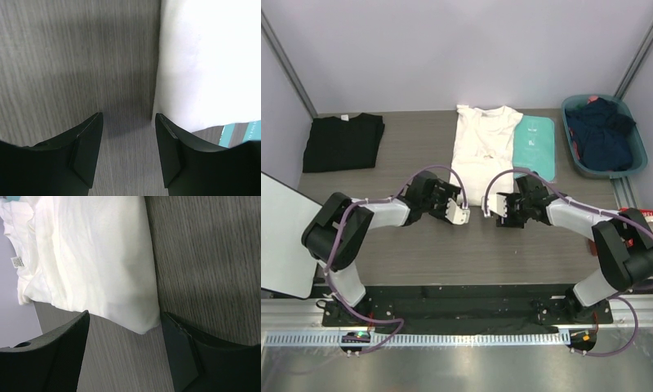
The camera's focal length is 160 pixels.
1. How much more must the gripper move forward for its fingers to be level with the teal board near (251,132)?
37 mm along the approach axis.
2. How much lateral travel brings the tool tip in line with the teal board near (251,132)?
For the teal board near (251,132): 192 mm right.
